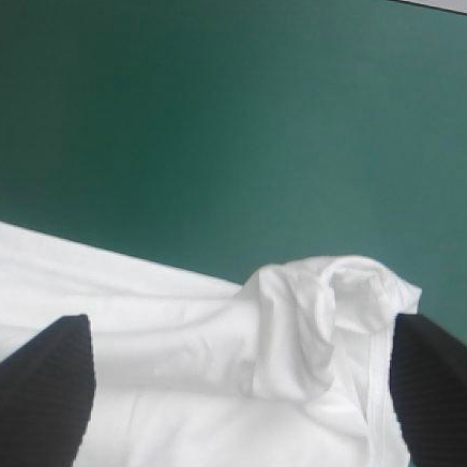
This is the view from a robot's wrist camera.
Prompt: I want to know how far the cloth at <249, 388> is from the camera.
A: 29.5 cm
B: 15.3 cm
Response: A

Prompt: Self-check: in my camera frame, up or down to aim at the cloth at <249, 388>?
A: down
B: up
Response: A

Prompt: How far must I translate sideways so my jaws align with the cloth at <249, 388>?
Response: 0.7 cm right

